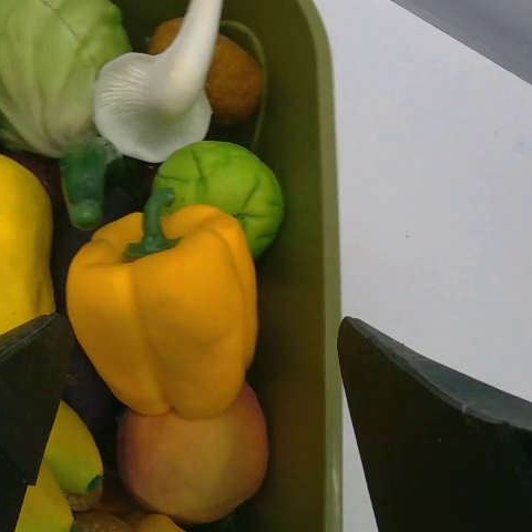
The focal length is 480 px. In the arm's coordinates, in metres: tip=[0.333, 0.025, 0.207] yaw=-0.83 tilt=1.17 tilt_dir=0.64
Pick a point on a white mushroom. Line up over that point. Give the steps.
White mushroom: at (150, 96)
Where the gripper would land: (191, 333)
Error right in the image ≈ -0.017 m
Error up in the image ≈ 0.117 m
Image right, in the arm's axes = (cos(yaw), sin(yaw)) = (cos(-0.83), sin(-0.83)) = (0.675, -0.738)
Image up, in the arm's axes = (-sin(yaw), cos(yaw)) = (0.738, 0.675)
Move = error right × image right + error up × image up = -0.017 × (0.675, -0.738) + 0.117 × (0.738, 0.675) = (0.075, 0.092) m
Target = tip + move = (0.333, 0.025) + (0.075, 0.092) = (0.408, 0.117) m
Distance to move = √(0.075² + 0.092²) = 0.119 m
Lined up already (within 0.02 m)? 0.119 ≥ 0.02, so no
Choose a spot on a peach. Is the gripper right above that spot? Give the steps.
Peach: at (192, 460)
Where the gripper would land: (191, 333)
Error right in the image ≈ 0.009 m
Error up in the image ≈ -0.048 m
Image right, in the arm's axes = (cos(yaw), sin(yaw)) = (cos(-0.83), sin(-0.83)) = (0.675, -0.738)
Image up, in the arm's axes = (-sin(yaw), cos(yaw)) = (0.738, 0.675)
Move = error right × image right + error up × image up = 0.009 × (0.675, -0.738) + (-0.048) × (0.738, 0.675) = (-0.029, -0.039) m
Target = tip + move = (0.333, 0.025) + (-0.029, -0.039) = (0.304, -0.014) m
Distance to move = √((-0.029)² + (-0.039)²) = 0.049 m
Lined up (within 0.02 m)? 0.049 ≥ 0.02, so no
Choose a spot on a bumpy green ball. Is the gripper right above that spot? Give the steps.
Bumpy green ball: at (218, 176)
Where the gripper would land: (191, 333)
Error right in the image ≈ 0.016 m
Error up in the image ≈ 0.077 m
Image right, in the arm's axes = (cos(yaw), sin(yaw)) = (cos(-0.83), sin(-0.83)) = (0.675, -0.738)
Image up, in the arm's axes = (-sin(yaw), cos(yaw)) = (0.738, 0.675)
Move = error right × image right + error up × image up = 0.016 × (0.675, -0.738) + 0.077 × (0.738, 0.675) = (0.068, 0.040) m
Target = tip + move = (0.333, 0.025) + (0.068, 0.040) = (0.401, 0.065) m
Distance to move = √(0.068² + 0.040²) = 0.079 m
Lined up (within 0.02 m)? 0.079 ≥ 0.02, so no
